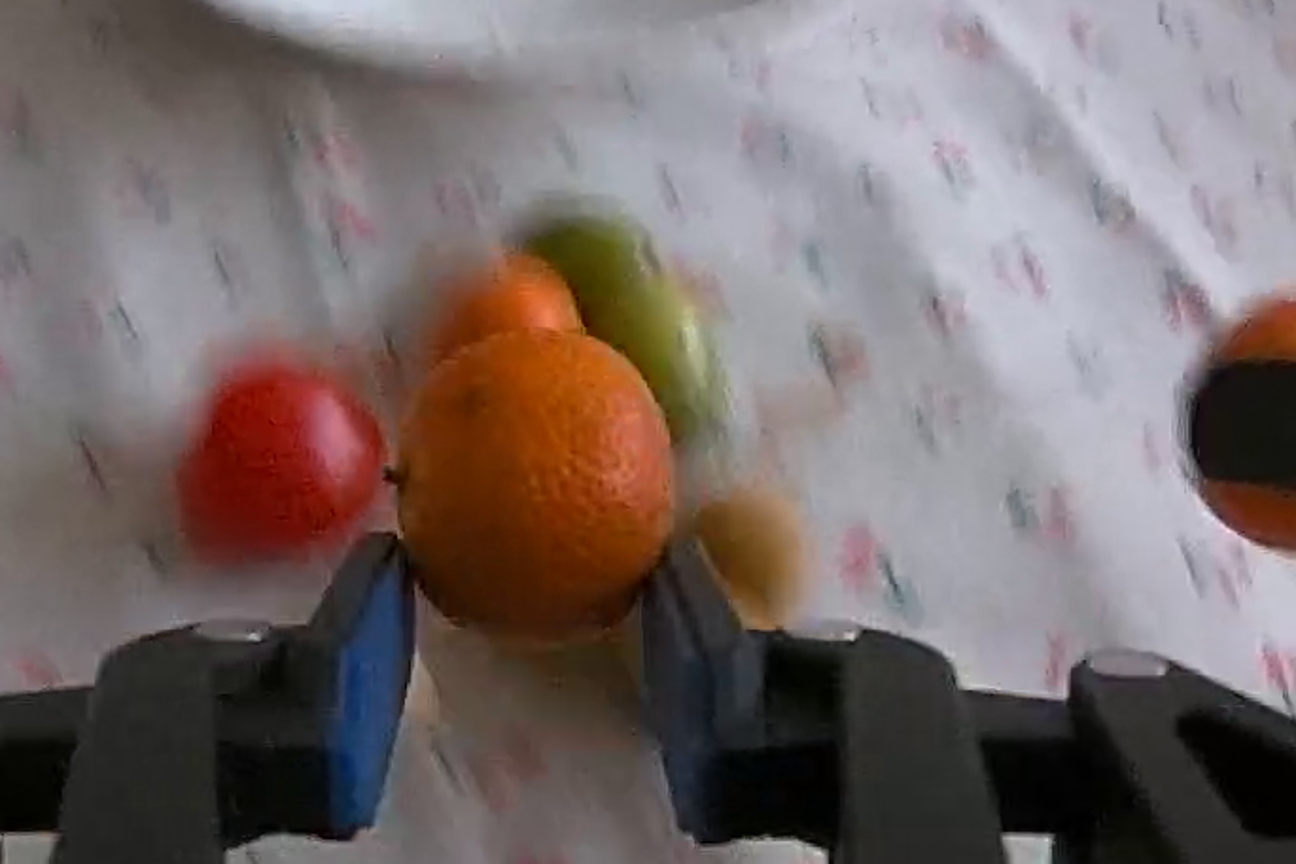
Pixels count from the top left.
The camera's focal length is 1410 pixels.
Prompt: If you number the objects in this photo along a horizontal line so that the orange at (532, 447) gets a smaller number than the red tomato at (280, 471), do you start counting from the right or left?
Response: Right.

Prompt: Moving at the same steady speed straight from the camera, which could the gripper reach last, the orange at (532, 447) or the red tomato at (280, 471)?
Response: The red tomato.

Prompt: If the arms must not cross, with one working from the image's left and the other from its right, which object goes to the right arm, the orange at (532, 447) or the red tomato at (280, 471)?
Response: The orange.

